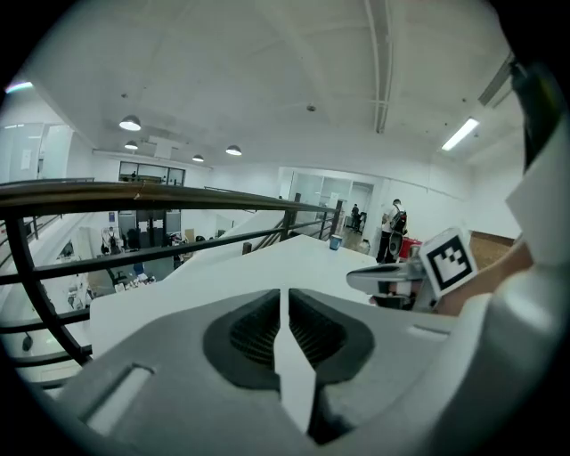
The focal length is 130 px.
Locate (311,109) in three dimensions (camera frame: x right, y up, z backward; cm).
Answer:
(53.3, 239.7, -220.1)

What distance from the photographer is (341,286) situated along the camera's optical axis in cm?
48.5

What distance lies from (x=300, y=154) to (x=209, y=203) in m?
4.477

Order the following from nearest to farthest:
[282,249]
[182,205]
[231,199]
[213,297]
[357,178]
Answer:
1. [213,297]
2. [182,205]
3. [231,199]
4. [282,249]
5. [357,178]

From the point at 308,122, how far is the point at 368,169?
2.435 m

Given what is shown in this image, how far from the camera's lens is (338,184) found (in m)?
5.285

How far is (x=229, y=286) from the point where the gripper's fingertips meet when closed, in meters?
0.343

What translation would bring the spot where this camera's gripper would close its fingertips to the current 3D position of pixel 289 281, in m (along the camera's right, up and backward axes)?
(0.009, -0.149, -0.359)

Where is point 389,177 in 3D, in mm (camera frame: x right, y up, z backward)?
(2994, 1401, -3164)

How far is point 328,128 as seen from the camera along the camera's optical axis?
3.643 metres

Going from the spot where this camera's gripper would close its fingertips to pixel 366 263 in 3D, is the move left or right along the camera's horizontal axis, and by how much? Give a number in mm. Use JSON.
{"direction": "right", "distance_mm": 503}

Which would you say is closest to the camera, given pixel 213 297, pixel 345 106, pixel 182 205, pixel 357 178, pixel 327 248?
pixel 213 297

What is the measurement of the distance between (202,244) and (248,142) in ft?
18.727

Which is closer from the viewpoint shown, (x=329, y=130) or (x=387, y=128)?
(x=387, y=128)

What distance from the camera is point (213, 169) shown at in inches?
236.93

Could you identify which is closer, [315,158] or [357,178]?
[315,158]

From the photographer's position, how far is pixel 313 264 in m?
0.636

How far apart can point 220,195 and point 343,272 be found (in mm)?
655

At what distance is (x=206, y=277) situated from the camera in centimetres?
38.0

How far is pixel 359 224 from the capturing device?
5.599 metres

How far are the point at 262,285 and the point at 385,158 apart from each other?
14.973ft

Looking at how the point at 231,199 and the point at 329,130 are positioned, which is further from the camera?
the point at 329,130

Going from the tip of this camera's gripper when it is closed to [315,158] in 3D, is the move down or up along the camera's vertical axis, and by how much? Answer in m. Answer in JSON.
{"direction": "up", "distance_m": 2.281}

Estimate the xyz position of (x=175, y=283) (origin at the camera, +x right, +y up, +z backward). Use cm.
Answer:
(-31.7, -16.5, -30.6)

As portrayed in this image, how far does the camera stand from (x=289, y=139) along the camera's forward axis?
421.4 cm

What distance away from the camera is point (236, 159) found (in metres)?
5.311

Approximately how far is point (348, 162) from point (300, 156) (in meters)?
1.584
